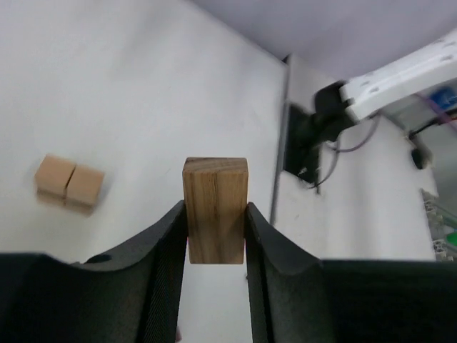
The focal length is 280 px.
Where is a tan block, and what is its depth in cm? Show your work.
Location: (53, 175)
Edge pixels: (47, 192), (60, 158)
Span in the image = sqrt((60 - 47)**2 + (192 - 158)**2) = 36 px
Physical span ~ 3.9 cm
Distance from the camera = focal length * physical span / span in the image = 280 * 3.9 / 36 = 30.3 cm
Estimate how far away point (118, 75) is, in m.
0.478
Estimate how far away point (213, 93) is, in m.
0.580
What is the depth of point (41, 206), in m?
0.337
